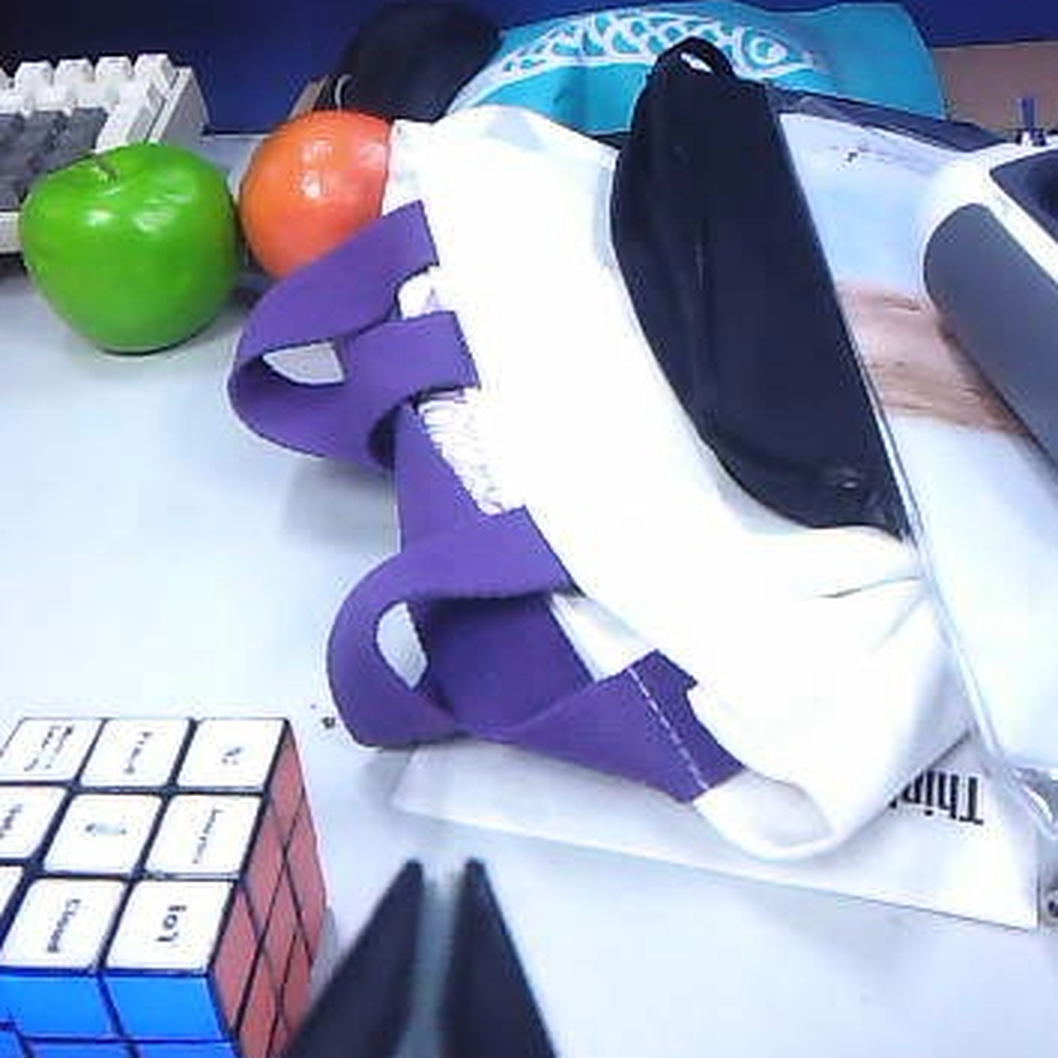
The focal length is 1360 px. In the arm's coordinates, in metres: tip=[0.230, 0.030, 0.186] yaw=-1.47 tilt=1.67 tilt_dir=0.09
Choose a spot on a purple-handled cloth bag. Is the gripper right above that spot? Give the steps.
Purple-handled cloth bag: at (611, 512)
Going straight down, the gripper lands: below the picture
Offset right in the picture ≈ 0.008 m
Offset up in the picture ≈ 0.223 m
Picture right, in the arm's axes = (cos(yaw), sin(yaw)) = (cos(-1.47), sin(-1.47)) = (0.101, -0.995)
Picture up, in the arm's axes = (-sin(yaw), cos(yaw)) = (0.995, 0.101)
Move = offset right × picture right + offset up × picture up = 0.008 × (0.101, -0.995) + 0.223 × (0.995, 0.101) = (0.223, 0.015) m
Goal = tip + move = (0.230, 0.030) + (0.223, 0.015) = (0.453, 0.045) m
Distance to move = √(0.223² + 0.015²) = 0.224 m
Lined up (within 0.02 m)? 0.224 ≥ 0.02, so no
